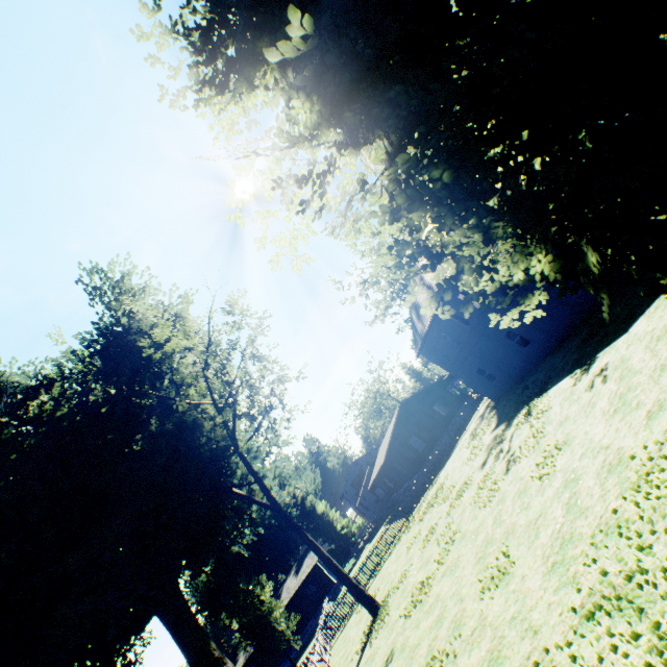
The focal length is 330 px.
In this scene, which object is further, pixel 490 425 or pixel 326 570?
pixel 326 570

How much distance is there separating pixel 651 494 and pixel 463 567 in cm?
711

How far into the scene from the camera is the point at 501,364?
889 inches

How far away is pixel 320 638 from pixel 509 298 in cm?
2893

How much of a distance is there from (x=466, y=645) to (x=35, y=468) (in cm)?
2017

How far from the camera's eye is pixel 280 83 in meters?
3.04

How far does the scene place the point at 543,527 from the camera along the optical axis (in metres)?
7.61

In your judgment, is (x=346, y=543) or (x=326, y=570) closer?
(x=326, y=570)

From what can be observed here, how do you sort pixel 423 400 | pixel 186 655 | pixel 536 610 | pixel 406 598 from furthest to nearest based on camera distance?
pixel 423 400 → pixel 186 655 → pixel 406 598 → pixel 536 610

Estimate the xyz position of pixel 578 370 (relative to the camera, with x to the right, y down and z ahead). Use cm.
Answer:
(911, 137, 1238)

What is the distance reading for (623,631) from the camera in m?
4.25

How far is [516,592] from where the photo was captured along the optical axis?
696cm

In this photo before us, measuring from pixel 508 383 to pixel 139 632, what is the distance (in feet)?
120

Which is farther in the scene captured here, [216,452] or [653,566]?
[216,452]

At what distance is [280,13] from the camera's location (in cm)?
242

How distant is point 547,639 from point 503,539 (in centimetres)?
401

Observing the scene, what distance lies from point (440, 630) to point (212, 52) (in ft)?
42.0

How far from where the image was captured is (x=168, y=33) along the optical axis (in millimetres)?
2445

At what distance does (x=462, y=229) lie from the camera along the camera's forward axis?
7.25 ft

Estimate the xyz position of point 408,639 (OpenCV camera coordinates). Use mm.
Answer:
(2423, 9946, 10844)

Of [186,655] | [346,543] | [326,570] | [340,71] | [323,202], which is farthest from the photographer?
[346,543]

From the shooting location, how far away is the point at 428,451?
35.5 metres

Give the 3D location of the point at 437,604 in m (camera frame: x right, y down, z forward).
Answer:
(3.25, 8.50, 10.45)
